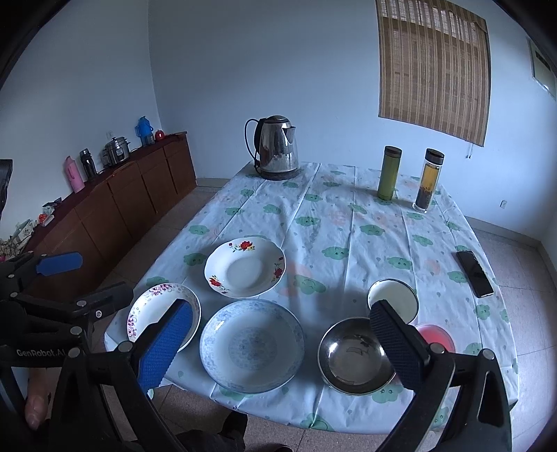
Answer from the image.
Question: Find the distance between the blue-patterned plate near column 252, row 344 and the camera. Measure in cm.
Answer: 33.8 cm

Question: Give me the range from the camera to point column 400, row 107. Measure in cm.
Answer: 143.8 cm

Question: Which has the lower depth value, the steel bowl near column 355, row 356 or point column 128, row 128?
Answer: the steel bowl near column 355, row 356

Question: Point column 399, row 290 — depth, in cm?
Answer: 37.0 cm

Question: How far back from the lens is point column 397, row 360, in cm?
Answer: 7.6 cm

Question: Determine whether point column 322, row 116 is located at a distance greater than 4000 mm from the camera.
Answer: no

